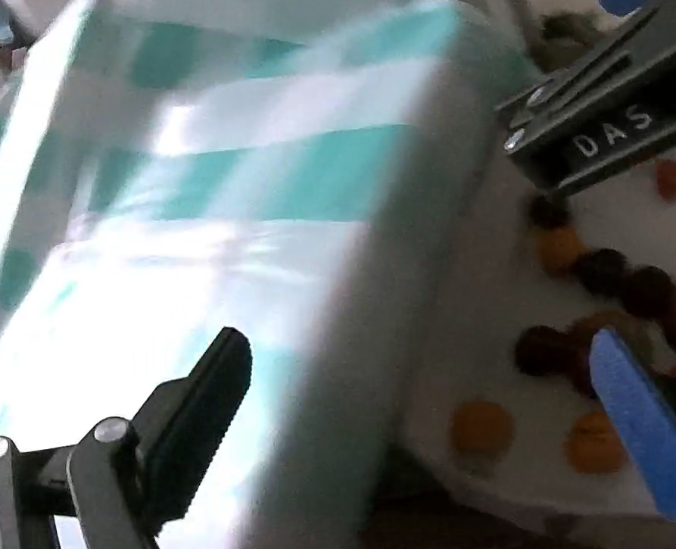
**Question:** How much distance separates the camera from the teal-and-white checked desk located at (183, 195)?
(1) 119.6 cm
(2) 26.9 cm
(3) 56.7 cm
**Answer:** (2)

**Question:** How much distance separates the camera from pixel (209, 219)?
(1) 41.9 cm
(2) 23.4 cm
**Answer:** (2)

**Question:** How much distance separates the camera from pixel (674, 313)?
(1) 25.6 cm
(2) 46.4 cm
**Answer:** (1)

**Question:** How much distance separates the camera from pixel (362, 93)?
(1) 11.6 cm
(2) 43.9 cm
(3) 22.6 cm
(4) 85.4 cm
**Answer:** (3)

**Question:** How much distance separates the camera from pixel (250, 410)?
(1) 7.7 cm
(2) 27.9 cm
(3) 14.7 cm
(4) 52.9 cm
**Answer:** (3)

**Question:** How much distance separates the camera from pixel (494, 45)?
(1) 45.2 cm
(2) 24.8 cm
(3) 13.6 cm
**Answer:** (2)

